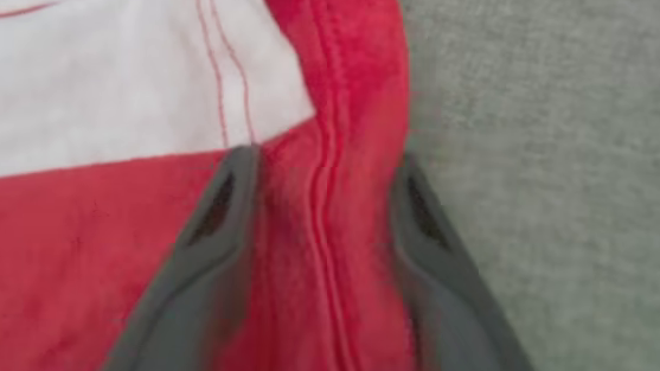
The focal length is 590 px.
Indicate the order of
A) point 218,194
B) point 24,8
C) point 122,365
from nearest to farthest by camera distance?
point 122,365 → point 218,194 → point 24,8

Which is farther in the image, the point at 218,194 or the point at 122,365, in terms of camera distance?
the point at 218,194

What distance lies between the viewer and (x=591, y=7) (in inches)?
3.91

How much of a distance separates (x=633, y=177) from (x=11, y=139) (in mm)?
105

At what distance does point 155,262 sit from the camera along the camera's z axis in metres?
0.09

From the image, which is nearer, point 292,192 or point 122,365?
point 122,365

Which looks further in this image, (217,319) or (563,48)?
(563,48)

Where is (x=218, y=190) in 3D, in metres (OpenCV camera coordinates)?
(-0.017, 0.001, 0.090)

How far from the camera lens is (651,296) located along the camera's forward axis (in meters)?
0.08

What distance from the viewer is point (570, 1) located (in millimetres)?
100

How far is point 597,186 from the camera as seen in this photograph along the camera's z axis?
90mm

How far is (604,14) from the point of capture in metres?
0.10

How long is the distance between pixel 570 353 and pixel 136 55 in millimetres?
86

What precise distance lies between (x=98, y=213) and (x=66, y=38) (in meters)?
0.04

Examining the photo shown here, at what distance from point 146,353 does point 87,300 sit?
1.06 inches

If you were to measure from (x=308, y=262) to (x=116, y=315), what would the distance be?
0.03m

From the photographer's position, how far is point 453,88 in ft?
0.32

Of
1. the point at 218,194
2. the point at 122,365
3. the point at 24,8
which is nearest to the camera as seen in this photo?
the point at 122,365

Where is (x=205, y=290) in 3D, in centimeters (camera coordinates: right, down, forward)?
(-1.6, 1.4, 7.7)

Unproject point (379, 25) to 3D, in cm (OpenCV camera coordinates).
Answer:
(0.9, -2.9, 10.2)

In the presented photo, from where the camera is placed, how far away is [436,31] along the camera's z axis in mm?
101

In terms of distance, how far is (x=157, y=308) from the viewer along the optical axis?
74mm
